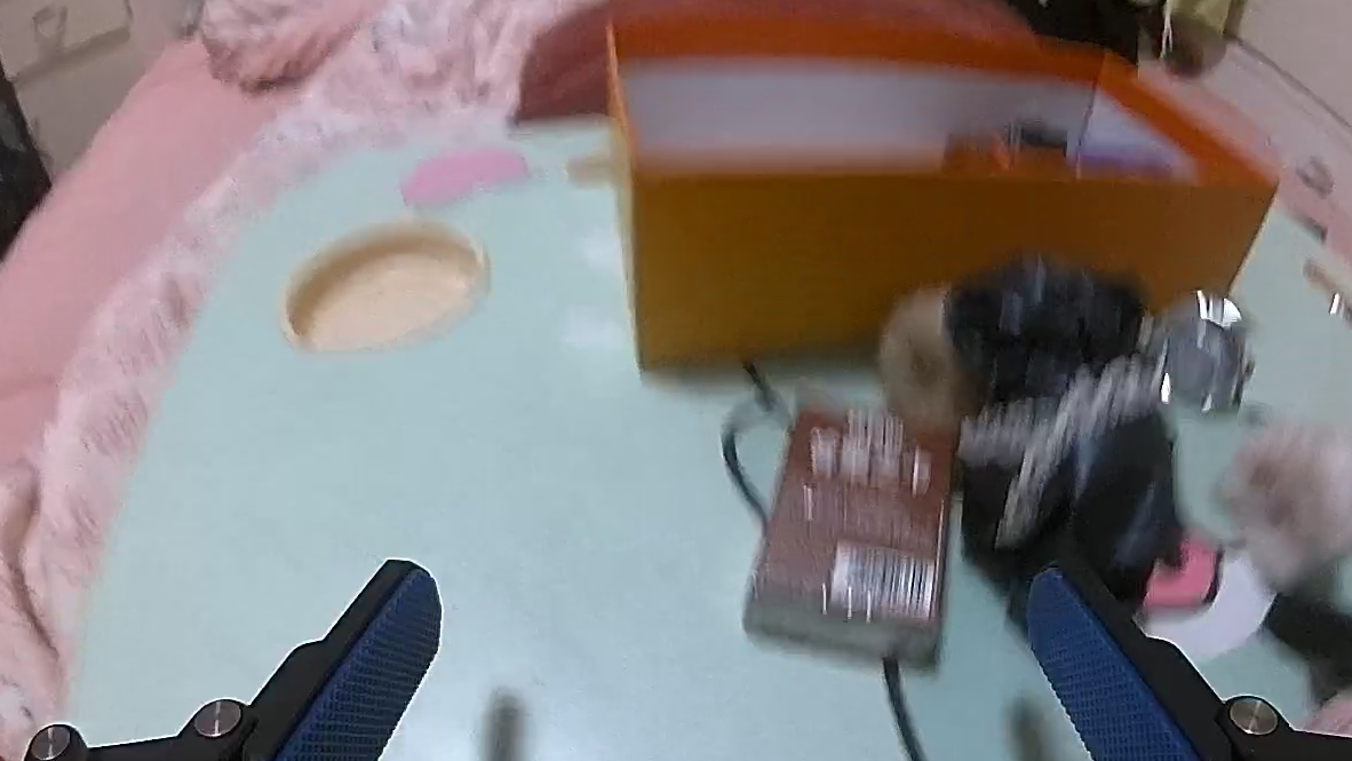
Query: Sweeping your eyes right to left across the picture, which one do you see second, the brown packet seen at [855, 536] or the white fluffy ball?
[A] the white fluffy ball
[B] the brown packet
Result: B
Query: To slide the white fluffy ball away from the centre of the photo, which side of it should you push on, left or right?
[A] left
[B] right
Result: A
Query: If you kept only the pixel columns with index above width / 2, would the part of the open orange box seen at [917, 261] still be visible?
[A] no
[B] yes
Result: B
